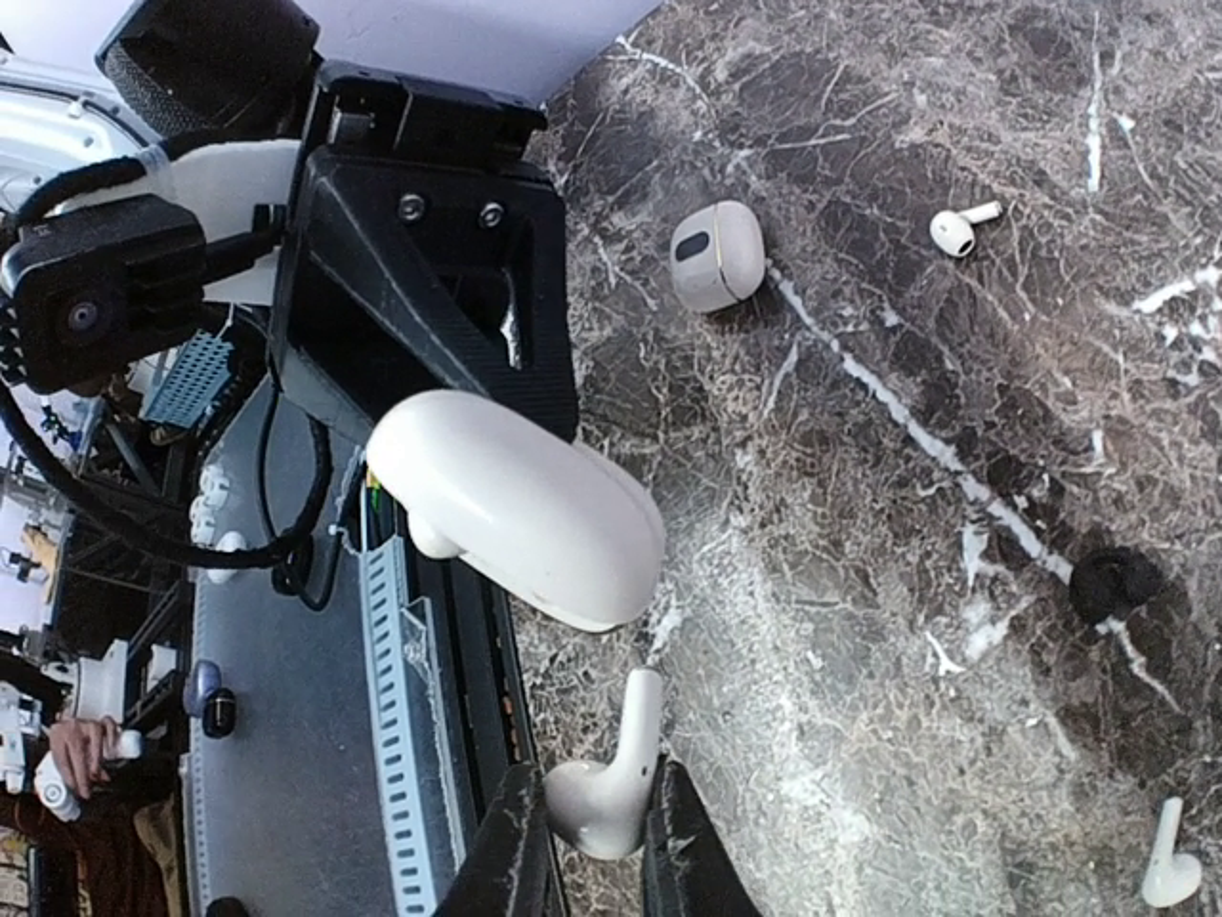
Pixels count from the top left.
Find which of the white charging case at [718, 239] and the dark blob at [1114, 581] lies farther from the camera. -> white charging case
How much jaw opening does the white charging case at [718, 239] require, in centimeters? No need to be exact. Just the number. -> 4
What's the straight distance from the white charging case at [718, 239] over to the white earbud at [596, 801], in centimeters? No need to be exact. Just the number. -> 24
